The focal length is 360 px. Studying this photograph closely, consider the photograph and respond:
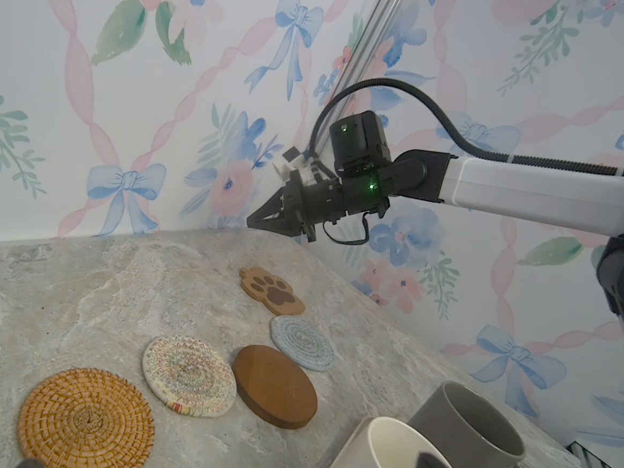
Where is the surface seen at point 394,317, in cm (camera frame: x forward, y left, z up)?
(90.5, -18.0, -18.6)

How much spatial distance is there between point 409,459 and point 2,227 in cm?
50.1

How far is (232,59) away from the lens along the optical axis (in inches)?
23.42

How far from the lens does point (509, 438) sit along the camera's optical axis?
0.386 meters

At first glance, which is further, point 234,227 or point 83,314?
point 234,227

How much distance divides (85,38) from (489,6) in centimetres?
74.0

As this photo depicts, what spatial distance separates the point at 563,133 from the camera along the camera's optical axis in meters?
0.778

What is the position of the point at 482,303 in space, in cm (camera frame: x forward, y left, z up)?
(83.2, -33.1, -13.7)

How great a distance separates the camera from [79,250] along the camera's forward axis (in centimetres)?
42.6

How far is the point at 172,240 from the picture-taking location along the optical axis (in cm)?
58.7

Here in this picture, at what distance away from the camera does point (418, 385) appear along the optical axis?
0.631 metres

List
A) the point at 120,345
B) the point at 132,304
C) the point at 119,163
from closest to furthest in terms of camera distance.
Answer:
the point at 120,345, the point at 132,304, the point at 119,163

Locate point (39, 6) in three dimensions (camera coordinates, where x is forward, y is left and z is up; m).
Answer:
(0.329, 0.272, 0.216)

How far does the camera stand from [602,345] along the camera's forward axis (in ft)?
2.494

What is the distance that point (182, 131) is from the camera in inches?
22.49

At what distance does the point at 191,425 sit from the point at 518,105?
0.783 m

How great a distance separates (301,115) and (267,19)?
0.253 metres

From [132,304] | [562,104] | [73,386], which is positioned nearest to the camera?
[73,386]

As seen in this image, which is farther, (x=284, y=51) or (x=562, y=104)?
(x=562, y=104)

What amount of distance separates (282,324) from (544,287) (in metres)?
0.521

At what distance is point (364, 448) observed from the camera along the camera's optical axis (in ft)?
0.879

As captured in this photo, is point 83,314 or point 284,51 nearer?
point 83,314

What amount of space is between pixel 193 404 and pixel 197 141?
0.429 metres
